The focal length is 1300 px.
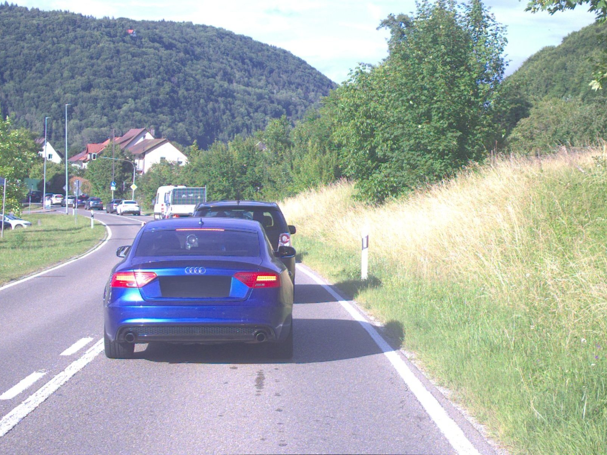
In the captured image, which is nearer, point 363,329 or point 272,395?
point 272,395

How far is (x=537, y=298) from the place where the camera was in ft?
51.4

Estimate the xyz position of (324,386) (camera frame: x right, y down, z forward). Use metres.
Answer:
(0.18, 1.33, 10.99)

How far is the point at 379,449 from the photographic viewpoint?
26.7ft

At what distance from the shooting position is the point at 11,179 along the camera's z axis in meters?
68.8

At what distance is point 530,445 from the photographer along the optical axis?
8.00m

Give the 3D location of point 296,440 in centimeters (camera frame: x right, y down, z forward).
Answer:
(-5, 137, 841)

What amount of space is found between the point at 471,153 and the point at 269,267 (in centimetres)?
3561

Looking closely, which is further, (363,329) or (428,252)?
(428,252)

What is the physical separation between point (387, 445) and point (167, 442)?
1.41 meters

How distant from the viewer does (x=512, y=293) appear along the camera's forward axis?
1727 cm

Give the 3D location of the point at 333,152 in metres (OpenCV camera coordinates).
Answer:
(1.78, -4.43, 76.94)

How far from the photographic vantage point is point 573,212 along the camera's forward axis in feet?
87.0

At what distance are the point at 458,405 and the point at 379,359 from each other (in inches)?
114

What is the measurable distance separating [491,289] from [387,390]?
8.22 meters

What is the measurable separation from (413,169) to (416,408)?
37.9 m

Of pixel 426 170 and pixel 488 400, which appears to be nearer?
pixel 488 400

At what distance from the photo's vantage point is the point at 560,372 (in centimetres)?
1032

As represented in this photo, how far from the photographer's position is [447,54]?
45.6 metres

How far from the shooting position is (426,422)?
366 inches

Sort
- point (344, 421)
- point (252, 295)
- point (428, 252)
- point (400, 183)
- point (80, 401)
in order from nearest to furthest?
point (344, 421) → point (80, 401) → point (252, 295) → point (428, 252) → point (400, 183)

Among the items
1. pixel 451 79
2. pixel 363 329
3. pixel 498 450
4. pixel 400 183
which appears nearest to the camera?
pixel 498 450

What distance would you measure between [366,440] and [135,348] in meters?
4.30
